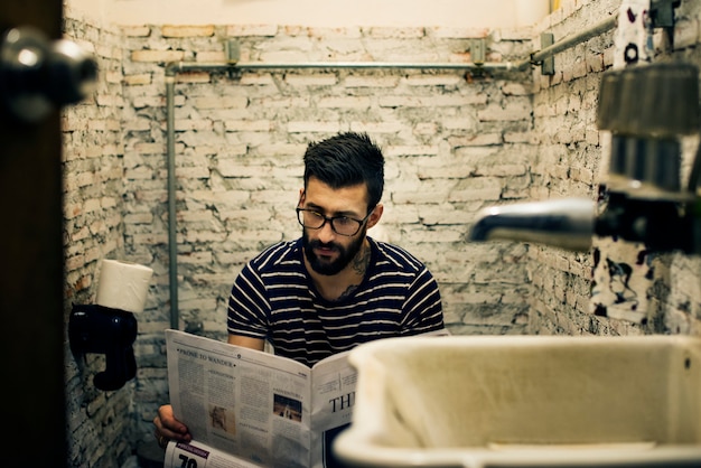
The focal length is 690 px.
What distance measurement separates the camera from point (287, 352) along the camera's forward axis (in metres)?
2.07

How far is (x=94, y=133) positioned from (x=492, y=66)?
5.55 ft

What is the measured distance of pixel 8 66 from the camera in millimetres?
694

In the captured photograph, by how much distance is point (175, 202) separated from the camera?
315cm

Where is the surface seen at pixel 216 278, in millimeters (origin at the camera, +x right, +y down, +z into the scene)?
(-618, 204, 3199)

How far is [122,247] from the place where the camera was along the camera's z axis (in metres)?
3.15

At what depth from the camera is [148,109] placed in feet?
10.3

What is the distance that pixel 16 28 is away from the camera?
2.41ft

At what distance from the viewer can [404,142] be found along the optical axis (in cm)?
312

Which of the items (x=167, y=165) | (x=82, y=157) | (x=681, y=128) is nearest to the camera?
(x=681, y=128)

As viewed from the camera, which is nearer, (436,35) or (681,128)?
(681,128)

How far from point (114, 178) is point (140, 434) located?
120cm

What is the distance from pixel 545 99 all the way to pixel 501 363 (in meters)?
1.96

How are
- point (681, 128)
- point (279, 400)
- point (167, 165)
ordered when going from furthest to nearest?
1. point (167, 165)
2. point (279, 400)
3. point (681, 128)

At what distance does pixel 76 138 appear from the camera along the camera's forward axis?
2.57 m

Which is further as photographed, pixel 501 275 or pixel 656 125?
pixel 501 275

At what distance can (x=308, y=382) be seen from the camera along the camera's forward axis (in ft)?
5.21

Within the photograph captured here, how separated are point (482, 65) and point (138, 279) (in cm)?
170

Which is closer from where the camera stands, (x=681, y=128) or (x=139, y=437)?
(x=681, y=128)

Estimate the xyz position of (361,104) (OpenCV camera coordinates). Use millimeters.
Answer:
(48, -581, 3109)

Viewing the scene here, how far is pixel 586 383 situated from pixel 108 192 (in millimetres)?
2324

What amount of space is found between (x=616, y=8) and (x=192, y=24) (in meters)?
1.86

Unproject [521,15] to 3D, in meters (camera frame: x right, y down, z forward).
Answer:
(0.76, -0.97, 3.07)
